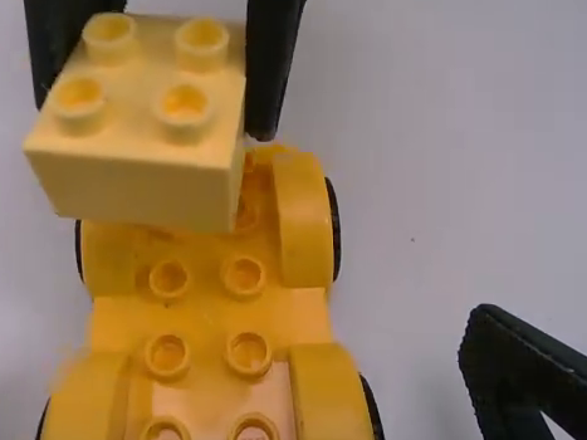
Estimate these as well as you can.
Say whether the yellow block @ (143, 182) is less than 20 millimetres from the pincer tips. no
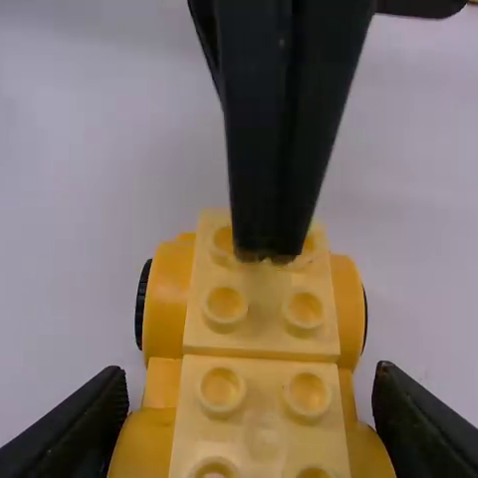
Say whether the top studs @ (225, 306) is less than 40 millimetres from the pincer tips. yes
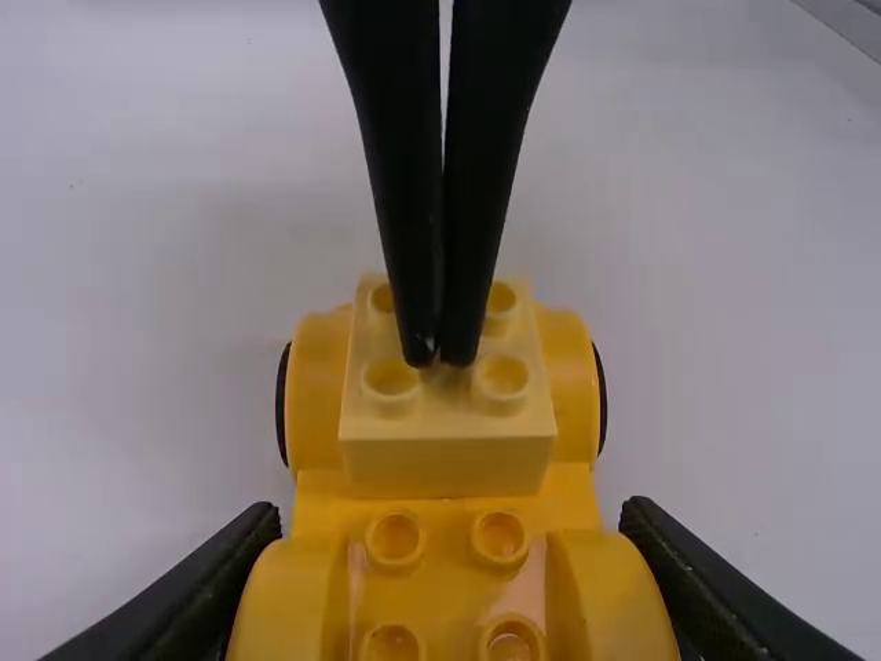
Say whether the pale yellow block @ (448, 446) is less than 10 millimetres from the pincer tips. no
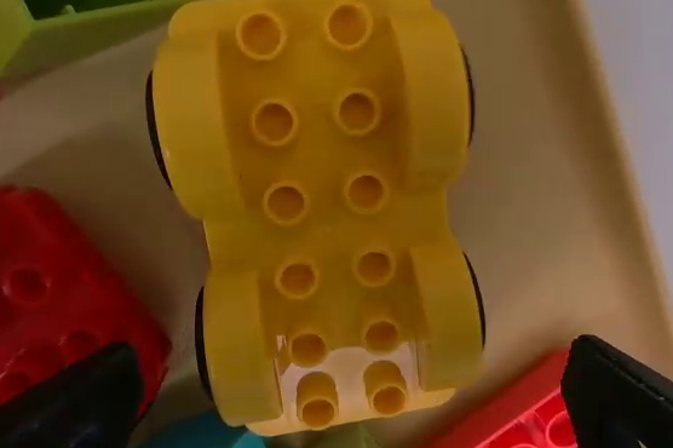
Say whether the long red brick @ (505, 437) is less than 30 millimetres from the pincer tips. no
